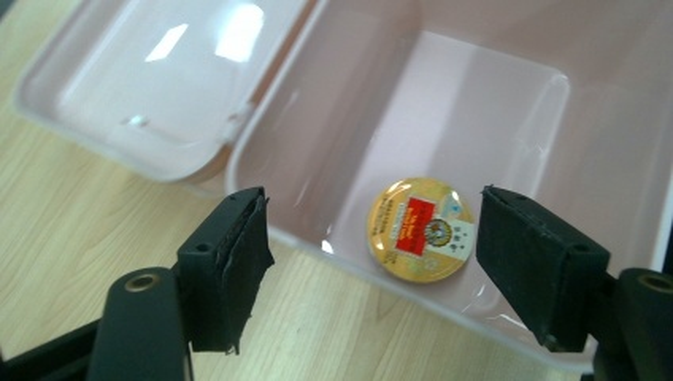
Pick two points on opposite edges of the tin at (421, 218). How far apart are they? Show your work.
Physical span ≈ 6.6 cm
Edge pixels: (421, 178), (421, 281)
Span in the image = 281 - 178 = 103 px
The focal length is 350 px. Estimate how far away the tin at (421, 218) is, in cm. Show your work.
Distance from the camera = focal length × physical span / span in the image = 350 × 6.6 / 103 = 22.4 cm
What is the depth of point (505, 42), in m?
0.276
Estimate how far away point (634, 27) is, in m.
0.222
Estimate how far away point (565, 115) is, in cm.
26.0
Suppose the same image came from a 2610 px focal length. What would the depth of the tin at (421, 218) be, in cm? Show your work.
Distance from the camera = focal length × physical span / span in the image = 2610 × 6.6 / 103 = 167.2 cm
